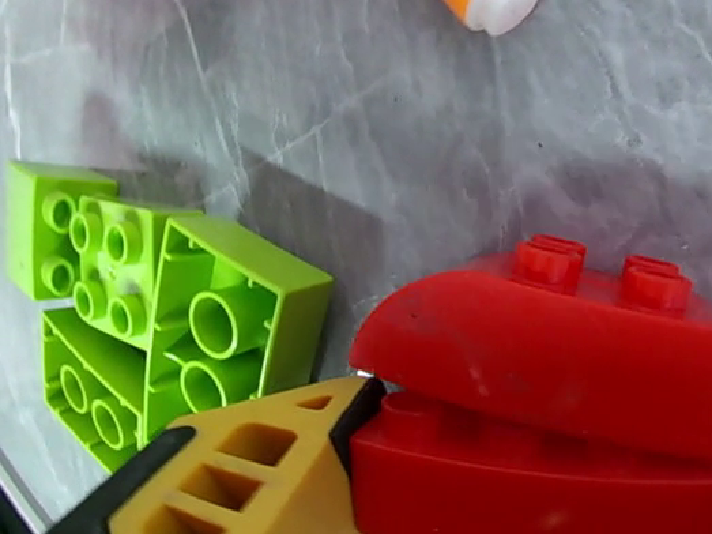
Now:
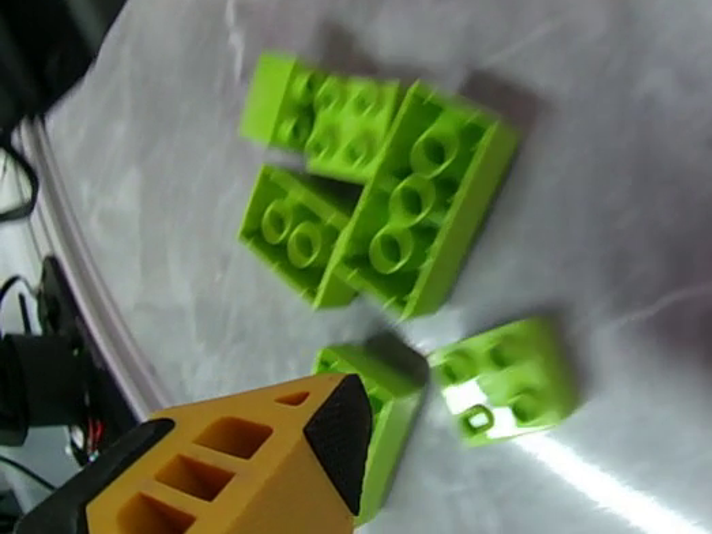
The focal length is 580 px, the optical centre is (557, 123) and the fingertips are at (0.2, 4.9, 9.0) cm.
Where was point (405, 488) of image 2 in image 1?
out of view
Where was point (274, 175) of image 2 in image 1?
[55, 327]
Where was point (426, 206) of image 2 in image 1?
[224, 391]
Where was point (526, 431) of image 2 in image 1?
out of view
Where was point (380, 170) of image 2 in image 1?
[157, 342]
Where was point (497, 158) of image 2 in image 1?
[307, 313]
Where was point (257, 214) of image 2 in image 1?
[53, 374]
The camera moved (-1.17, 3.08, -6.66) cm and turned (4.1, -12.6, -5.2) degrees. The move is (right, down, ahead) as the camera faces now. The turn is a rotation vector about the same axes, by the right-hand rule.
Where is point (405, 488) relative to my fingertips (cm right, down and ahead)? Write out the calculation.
In image 1: out of view, so can't triangulate
Depth: about 16.8 cm
Right of the camera: about -5.5 cm
Down from the camera: about 13.0 cm
Offset = (right, down, depth) - fingertips = (-5.5, 13.0, 16.8) - (0.2, 4.9, 9.0) = (-5.7, 8.1, 7.8) cm
Between the fingers? no
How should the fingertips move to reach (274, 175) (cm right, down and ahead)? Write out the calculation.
In image 1: (55, 327)
Lens distortion: too large to triangulate
Depth: about 18.4 cm
Right of the camera: about -10.0 cm
Down from the camera: about 1.8 cm
Offset = (right, down, depth) - fingertips = (-10.0, 1.8, 18.4) - (0.2, 4.9, 9.0) = (-10.2, -3.1, 9.4) cm
Between the fingers? no
